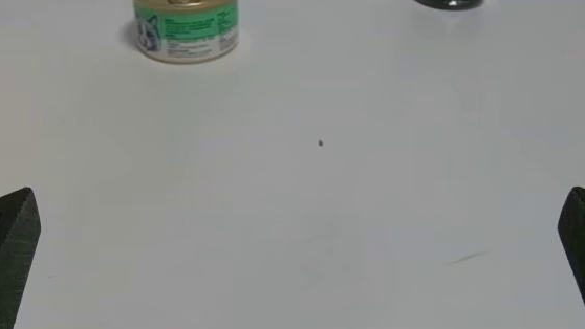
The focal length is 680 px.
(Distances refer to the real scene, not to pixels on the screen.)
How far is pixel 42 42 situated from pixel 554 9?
0.331m

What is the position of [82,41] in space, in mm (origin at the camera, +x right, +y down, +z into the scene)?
(-132, -76, 425)

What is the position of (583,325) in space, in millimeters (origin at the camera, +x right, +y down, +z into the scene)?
(104, 58, 248)

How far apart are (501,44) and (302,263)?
0.231 metres

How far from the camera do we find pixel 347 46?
425mm

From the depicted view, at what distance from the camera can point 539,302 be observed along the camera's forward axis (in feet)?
0.839

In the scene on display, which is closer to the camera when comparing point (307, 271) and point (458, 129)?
point (307, 271)

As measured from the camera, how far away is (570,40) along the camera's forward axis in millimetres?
437

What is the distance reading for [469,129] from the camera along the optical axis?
0.353m

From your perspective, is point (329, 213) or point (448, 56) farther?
point (448, 56)

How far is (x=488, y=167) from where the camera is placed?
1.068ft

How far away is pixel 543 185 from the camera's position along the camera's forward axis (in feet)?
1.032

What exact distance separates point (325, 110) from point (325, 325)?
148mm

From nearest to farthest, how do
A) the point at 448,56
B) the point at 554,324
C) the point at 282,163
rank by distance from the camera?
the point at 554,324 → the point at 282,163 → the point at 448,56

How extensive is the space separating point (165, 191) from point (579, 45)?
0.901 ft

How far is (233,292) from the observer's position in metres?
0.254

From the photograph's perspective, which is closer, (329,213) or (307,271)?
(307,271)

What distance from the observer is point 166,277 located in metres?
0.260

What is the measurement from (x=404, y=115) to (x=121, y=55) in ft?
0.565

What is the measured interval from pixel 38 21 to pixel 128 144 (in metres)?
0.165

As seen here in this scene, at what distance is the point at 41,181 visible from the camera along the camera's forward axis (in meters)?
0.307

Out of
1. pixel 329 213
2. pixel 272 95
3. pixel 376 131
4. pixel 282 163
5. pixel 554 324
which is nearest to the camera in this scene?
pixel 554 324

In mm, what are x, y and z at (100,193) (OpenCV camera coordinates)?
(-87, 13, 301)
